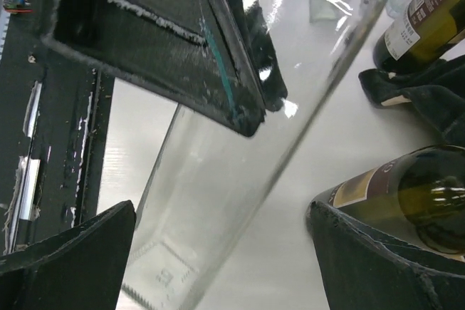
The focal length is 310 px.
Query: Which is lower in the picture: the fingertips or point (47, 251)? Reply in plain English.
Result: In the picture, point (47, 251) appears lower than the fingertips.
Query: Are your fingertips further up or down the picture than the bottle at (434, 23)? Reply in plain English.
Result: In the picture, the fingertips appear further down.
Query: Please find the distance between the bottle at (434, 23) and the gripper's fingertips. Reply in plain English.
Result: Measured from the fingertips, the bottle at (434, 23) is 35.5 cm away.
